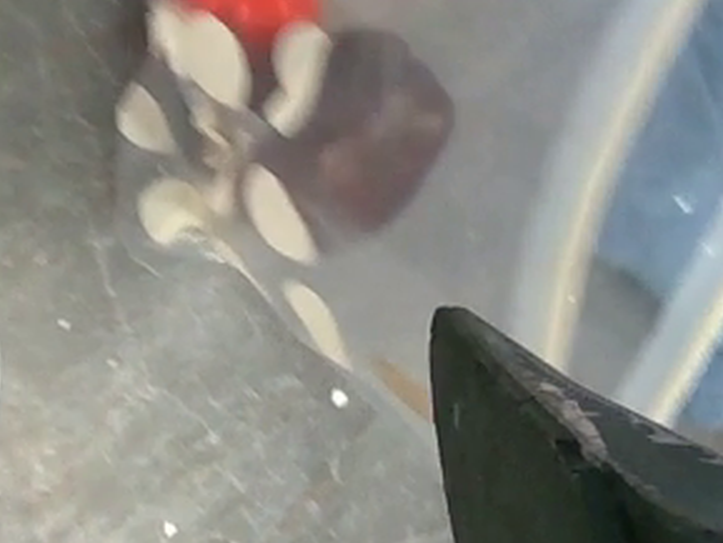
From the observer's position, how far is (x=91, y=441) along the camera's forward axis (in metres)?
0.382

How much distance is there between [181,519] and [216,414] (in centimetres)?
4.5

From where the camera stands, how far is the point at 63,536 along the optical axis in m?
0.375

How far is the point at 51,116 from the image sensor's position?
37.1 cm

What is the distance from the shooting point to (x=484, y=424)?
0.403ft

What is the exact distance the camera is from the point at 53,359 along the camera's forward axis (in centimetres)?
37.3

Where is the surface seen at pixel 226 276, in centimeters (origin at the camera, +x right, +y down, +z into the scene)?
(-5.9, 0.2, 41.9)

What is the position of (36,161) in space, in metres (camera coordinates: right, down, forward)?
(-0.127, -0.043, 0.368)

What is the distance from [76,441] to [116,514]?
0.113 feet

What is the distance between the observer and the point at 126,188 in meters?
0.391

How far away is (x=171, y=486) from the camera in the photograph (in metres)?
0.403

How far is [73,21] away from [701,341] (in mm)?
261

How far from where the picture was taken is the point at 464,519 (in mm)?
133

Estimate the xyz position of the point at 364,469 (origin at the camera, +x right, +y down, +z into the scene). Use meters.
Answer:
(0.000, 0.090, 0.461)

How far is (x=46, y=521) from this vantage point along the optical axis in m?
0.371

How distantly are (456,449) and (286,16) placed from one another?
171mm
